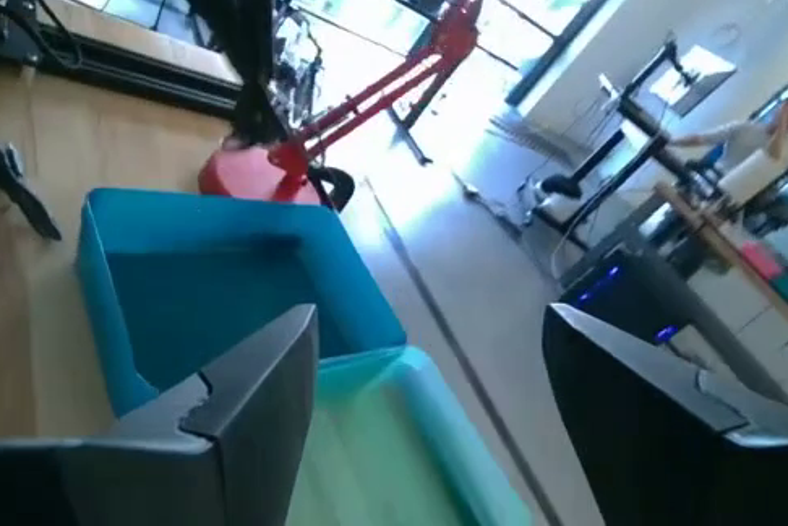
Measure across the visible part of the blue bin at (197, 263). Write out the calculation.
Physical size ~ 26.0 cm
Edges: (88, 307), (351, 242)
Apparent size = sqrt((351 - 88)**2 + (307 - 242)**2) = 271 px
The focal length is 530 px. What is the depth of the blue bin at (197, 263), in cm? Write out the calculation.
Distance = focal length * physical size / apparent size = 530 * 26.0 / 271 = 50.8 cm
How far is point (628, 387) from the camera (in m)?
0.076
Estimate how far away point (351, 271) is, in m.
0.558
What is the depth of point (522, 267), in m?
3.174
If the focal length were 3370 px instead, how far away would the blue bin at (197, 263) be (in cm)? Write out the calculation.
Distance = focal length * physical size / apparent size = 3370 * 26.0 / 271 = 323.3 cm
